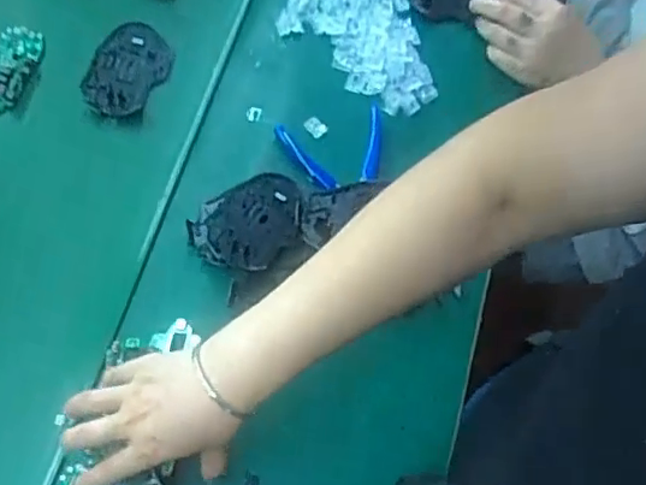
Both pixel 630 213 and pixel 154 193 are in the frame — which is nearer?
pixel 630 213

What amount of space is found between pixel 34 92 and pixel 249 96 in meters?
0.208

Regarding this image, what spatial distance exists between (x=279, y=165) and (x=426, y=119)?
0.159 metres

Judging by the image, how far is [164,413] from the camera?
0.445 meters

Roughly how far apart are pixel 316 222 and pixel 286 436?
189mm

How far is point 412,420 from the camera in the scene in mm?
570

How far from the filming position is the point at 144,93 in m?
0.672

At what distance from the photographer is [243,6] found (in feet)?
2.392

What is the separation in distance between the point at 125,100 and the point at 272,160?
0.157 metres

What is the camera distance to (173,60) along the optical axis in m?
0.695

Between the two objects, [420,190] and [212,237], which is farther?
[212,237]

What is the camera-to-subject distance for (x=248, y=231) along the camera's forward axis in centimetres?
59.6

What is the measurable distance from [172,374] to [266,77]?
350mm

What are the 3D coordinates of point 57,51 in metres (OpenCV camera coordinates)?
(-0.267, -0.191, 0.684)

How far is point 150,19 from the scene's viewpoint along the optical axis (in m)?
0.712

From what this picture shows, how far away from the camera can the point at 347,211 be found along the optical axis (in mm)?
624

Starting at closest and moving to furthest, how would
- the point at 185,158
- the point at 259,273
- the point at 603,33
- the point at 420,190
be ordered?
the point at 420,190, the point at 259,273, the point at 185,158, the point at 603,33

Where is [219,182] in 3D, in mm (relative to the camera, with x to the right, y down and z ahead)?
(-95, -55, 624)

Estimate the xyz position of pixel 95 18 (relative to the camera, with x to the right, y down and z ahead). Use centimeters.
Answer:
(-23.4, -22.8, 70.6)

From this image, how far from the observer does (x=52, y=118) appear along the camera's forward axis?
0.644 meters

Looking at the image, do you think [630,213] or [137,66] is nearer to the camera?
[630,213]

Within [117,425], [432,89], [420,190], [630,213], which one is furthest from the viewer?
[432,89]

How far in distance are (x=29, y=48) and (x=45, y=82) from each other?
0.045 metres
